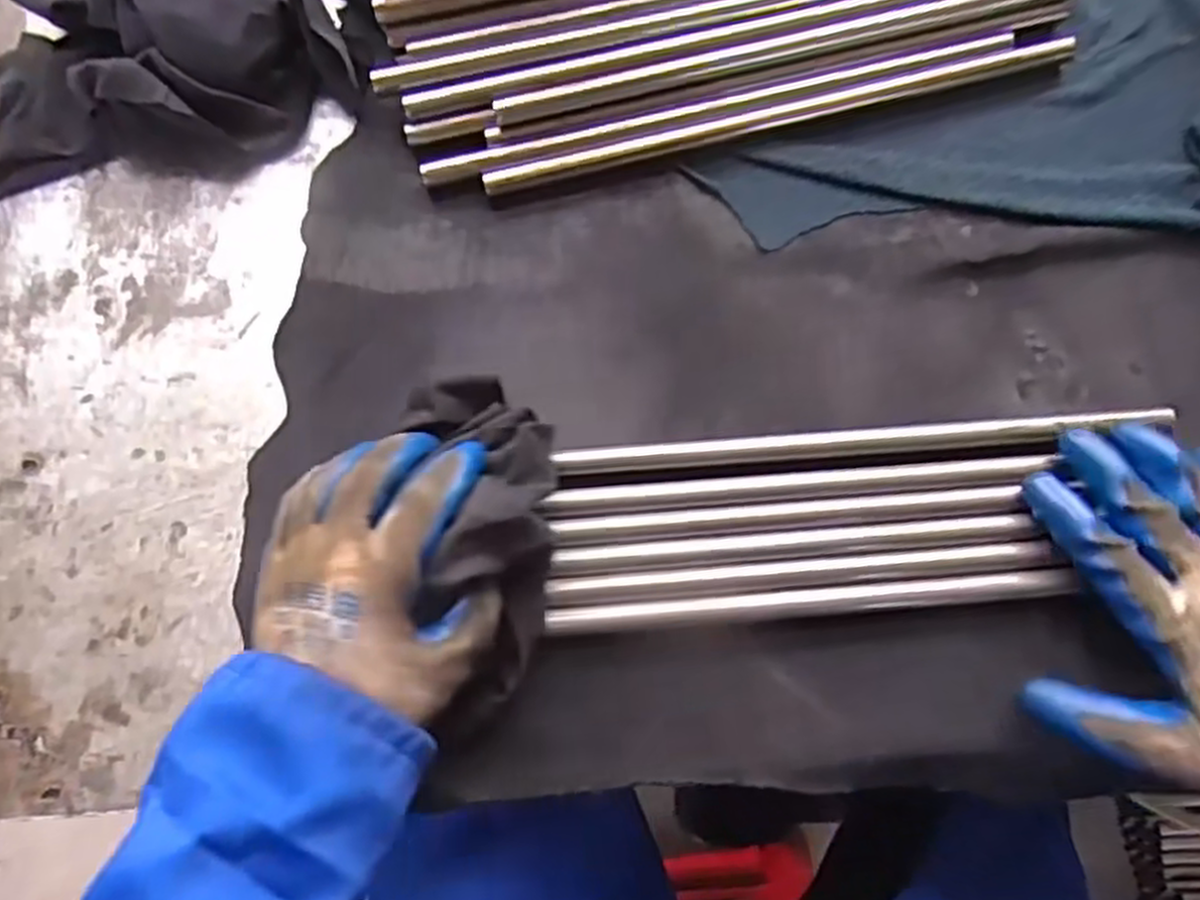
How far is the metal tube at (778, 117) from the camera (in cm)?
45.3
